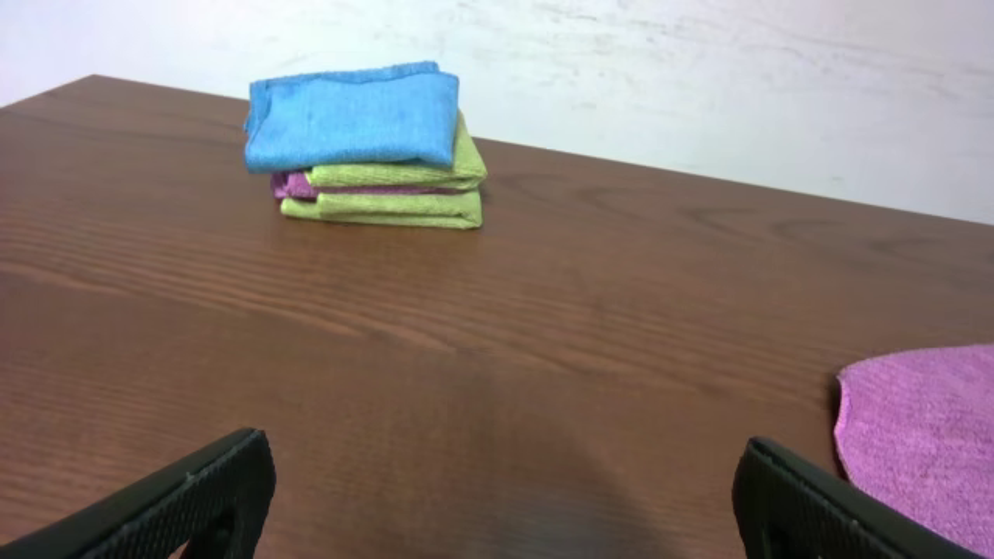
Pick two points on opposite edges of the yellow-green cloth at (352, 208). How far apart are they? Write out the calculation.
Real span ≈ 16.3 cm
Edge pixels: (281, 208), (480, 208)
Span in the image = 480 - 281 = 199 px
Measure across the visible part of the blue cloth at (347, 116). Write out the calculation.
Real span ≈ 17.1 cm
Edge pixels: (247, 120), (457, 113)
Span in the image = √((457 - 247)² + (120 - 113)²) = 210 px
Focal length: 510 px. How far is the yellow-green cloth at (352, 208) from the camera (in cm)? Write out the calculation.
Distance from the camera = focal length × real span / span in the image = 510 × 16.3 / 199 = 41.8 cm
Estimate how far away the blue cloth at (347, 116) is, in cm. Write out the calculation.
Distance from the camera = focal length × real span / span in the image = 510 × 17.1 / 210 = 41.5 cm
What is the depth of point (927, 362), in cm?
36.2
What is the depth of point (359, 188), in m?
0.407
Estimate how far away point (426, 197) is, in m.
0.427
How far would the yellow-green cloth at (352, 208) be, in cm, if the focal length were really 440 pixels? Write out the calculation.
Distance from the camera = focal length × real span / span in the image = 440 × 16.3 / 199 = 36.0 cm
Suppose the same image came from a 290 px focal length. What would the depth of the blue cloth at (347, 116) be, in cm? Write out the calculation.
Distance from the camera = focal length × real span / span in the image = 290 × 17.1 / 210 = 23.6 cm
